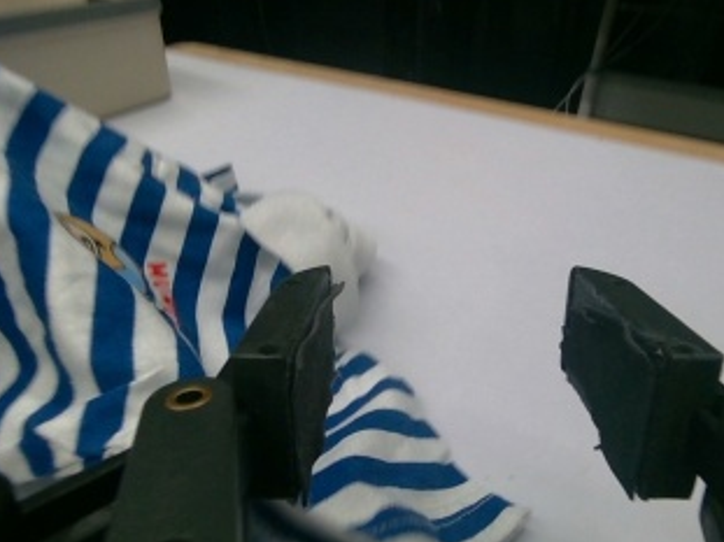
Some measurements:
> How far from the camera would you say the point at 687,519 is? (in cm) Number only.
15.7
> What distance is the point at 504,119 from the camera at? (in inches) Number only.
17.5
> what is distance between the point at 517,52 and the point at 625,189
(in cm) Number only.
156.7
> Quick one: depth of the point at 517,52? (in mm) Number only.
1696
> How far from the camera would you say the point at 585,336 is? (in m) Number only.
0.086
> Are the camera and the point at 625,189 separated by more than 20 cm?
yes
